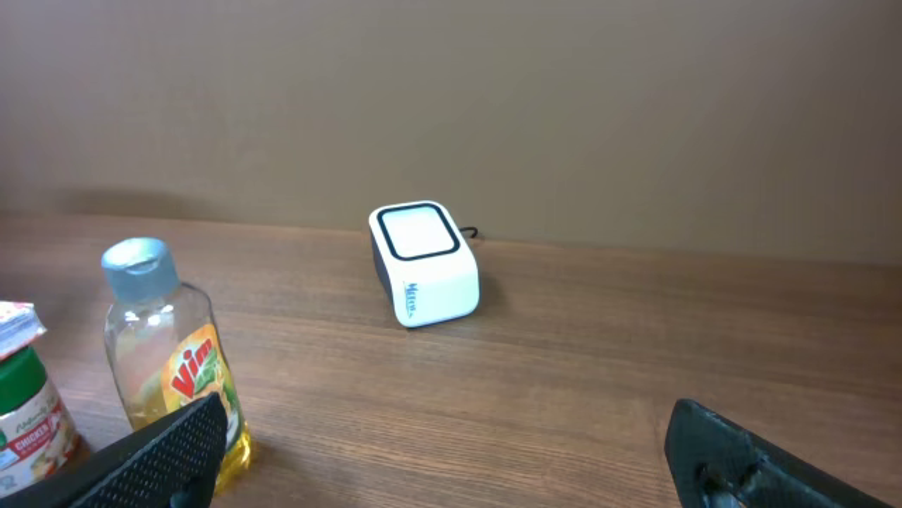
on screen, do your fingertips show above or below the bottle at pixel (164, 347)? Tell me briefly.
The fingertips appear below the bottle at pixel (164, 347) in the photo.
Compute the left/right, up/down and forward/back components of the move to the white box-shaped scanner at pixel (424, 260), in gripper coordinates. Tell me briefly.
Shift 0.9 in left, 4.7 in down and 13.0 in forward.
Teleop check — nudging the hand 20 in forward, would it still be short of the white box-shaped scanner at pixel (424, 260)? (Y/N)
N
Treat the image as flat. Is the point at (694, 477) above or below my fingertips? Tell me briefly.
The point at (694, 477) appears below the fingertips in the image.
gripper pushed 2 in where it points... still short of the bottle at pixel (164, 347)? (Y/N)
Y
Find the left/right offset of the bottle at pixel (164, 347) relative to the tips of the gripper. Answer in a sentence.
The lateral move that lines the hand up with the bottle at pixel (164, 347) is 6.0 in left.
